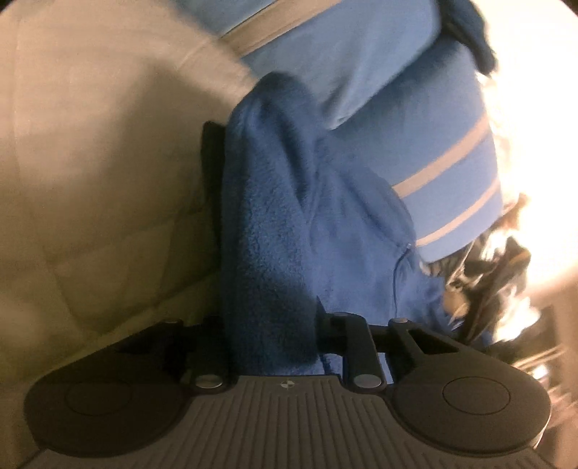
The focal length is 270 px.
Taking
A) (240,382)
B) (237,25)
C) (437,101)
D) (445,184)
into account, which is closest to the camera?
(240,382)

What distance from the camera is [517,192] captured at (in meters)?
0.754

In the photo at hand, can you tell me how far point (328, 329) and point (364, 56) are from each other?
36.5cm

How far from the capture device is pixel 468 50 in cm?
30.7

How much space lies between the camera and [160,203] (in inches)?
6.13

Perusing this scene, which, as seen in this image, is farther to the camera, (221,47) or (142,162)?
(221,47)

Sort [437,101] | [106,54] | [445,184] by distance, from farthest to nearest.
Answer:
[445,184] > [437,101] > [106,54]

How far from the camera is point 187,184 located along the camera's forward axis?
17.8cm

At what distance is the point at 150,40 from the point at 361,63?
0.274 metres

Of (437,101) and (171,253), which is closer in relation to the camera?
(171,253)

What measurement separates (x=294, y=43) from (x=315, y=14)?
0.049m

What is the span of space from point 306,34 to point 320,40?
20 mm

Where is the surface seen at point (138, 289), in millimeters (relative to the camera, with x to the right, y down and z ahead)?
(-81, 26, 128)

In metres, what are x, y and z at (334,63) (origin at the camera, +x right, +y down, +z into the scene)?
(0.061, -0.238, 0.296)

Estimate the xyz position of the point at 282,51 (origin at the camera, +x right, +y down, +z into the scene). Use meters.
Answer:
(-0.008, -0.240, 0.276)

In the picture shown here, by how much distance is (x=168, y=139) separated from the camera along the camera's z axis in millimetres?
174

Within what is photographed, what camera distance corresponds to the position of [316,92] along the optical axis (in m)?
0.331

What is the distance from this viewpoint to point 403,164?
0.461 metres

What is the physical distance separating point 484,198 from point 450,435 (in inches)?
29.64

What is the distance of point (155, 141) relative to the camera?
16.5 centimetres

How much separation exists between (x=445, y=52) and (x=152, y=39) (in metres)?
0.436

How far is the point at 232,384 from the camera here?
60mm

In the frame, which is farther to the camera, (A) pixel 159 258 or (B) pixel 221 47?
(B) pixel 221 47
